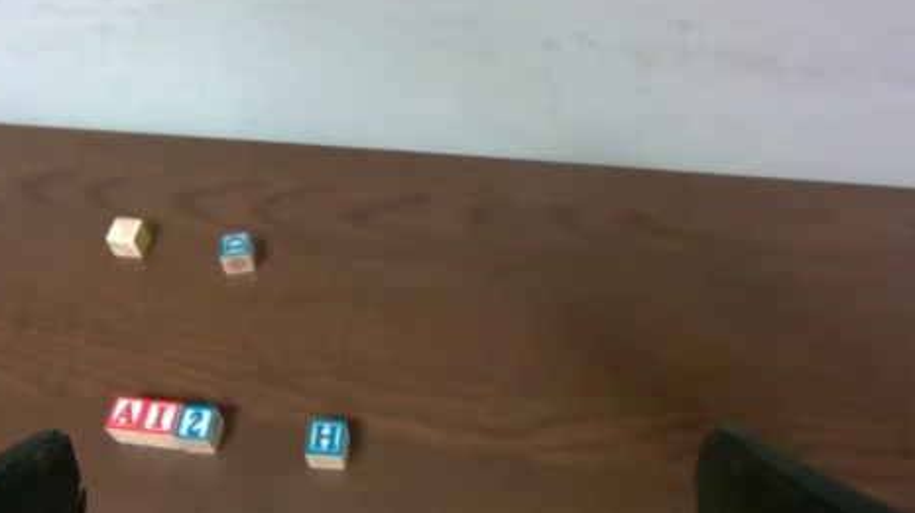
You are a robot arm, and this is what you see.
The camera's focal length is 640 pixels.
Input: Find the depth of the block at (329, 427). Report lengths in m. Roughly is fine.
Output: 0.52
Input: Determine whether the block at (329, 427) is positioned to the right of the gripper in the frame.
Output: No.
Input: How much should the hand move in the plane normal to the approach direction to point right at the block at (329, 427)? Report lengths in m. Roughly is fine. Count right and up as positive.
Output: (-0.04, -0.28)
